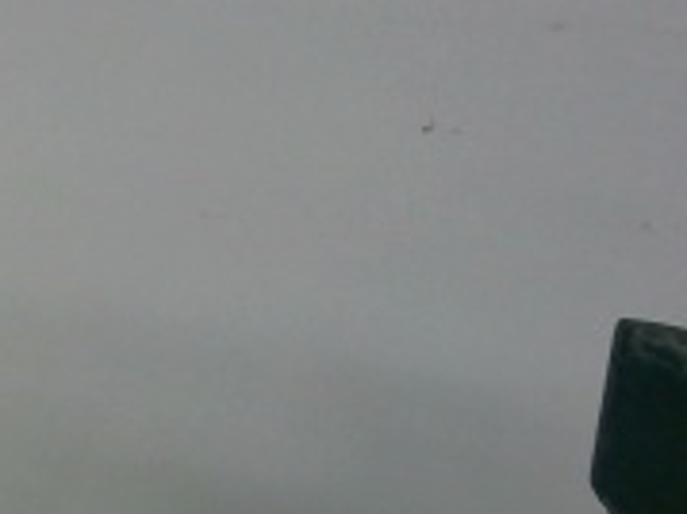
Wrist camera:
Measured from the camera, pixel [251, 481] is 150 mm away.
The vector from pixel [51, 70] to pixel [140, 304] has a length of 81 mm.
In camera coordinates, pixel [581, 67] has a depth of 227 mm.
